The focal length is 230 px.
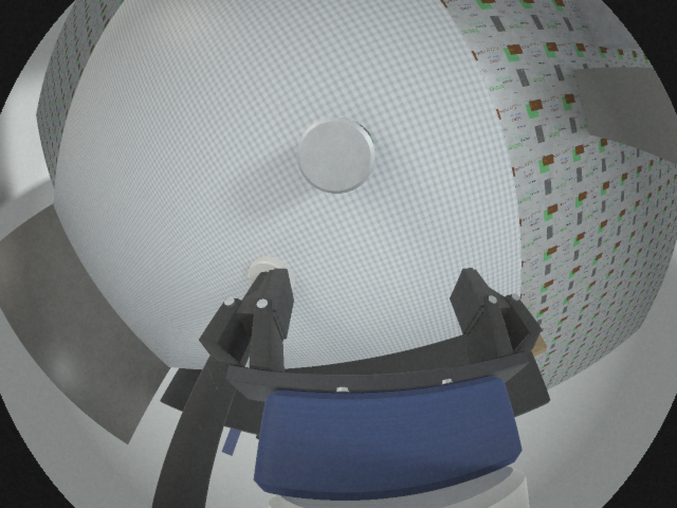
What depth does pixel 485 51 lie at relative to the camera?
0.651m

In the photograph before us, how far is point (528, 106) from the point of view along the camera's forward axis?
2.436 ft

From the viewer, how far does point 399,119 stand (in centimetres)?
25.6

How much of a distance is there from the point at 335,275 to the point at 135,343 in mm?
1219

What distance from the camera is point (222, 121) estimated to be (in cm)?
28.0

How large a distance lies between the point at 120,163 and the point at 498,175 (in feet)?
2.509

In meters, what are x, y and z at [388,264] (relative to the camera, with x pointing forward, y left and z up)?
(0.374, -0.084, -0.017)

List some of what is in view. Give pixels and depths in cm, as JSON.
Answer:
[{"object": "can", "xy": [335, 155], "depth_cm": 19.2}]

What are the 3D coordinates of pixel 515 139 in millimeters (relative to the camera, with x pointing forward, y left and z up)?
(864, -966, 626)

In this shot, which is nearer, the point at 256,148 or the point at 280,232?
the point at 256,148

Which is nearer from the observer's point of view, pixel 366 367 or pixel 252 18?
pixel 252 18

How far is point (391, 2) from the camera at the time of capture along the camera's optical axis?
0.530ft

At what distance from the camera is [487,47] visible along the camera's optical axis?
2.077 feet

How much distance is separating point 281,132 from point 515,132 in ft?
4.193

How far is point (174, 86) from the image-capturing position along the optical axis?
0.245m

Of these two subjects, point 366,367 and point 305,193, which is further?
point 366,367

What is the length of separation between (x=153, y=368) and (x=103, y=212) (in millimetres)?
907

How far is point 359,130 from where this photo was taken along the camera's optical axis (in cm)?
17.8
